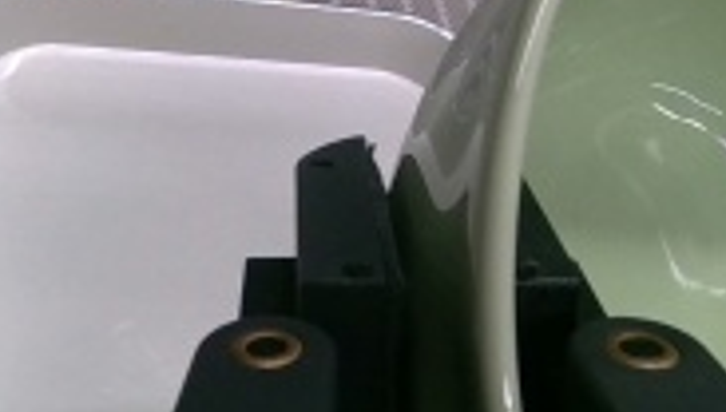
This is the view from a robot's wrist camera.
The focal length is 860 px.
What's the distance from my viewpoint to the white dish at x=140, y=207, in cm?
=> 20.5
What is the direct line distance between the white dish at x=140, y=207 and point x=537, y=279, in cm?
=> 14.4
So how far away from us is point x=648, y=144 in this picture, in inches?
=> 6.4
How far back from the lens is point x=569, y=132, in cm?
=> 15.1
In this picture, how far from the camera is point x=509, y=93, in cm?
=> 7.7
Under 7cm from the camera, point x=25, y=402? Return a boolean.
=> False
